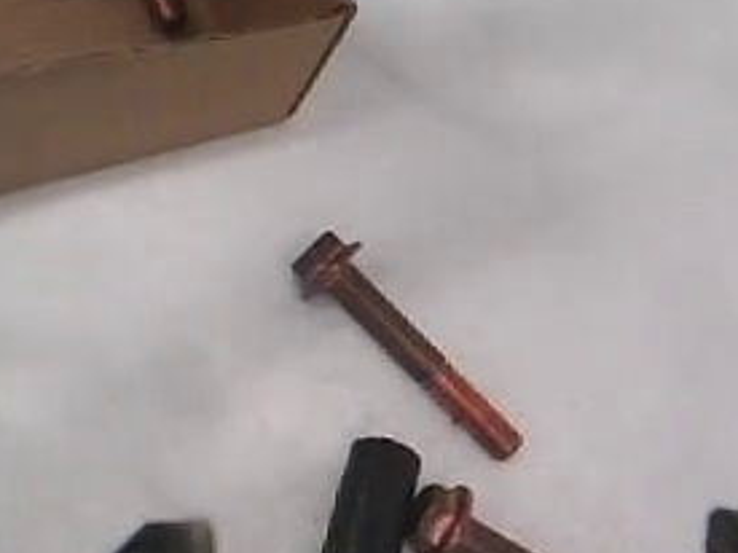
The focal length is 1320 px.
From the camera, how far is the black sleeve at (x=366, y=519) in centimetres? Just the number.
29.6
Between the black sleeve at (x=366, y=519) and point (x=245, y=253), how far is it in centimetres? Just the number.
7.7
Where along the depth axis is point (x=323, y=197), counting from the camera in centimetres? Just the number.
35.1
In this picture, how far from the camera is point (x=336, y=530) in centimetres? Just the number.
29.8
